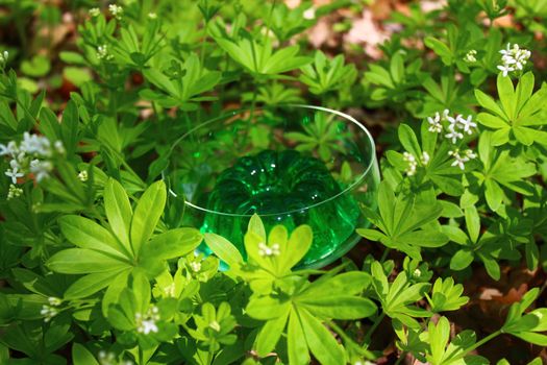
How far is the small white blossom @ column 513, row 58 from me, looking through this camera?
0.573 m

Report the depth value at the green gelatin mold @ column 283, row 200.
0.613 m

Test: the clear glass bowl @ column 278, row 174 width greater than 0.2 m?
no

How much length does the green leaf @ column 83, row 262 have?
0.040 m

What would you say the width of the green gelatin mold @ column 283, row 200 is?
0.090 m

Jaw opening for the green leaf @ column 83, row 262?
0.013 m

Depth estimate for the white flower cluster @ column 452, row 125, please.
0.529 m

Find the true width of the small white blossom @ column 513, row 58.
0.019 m

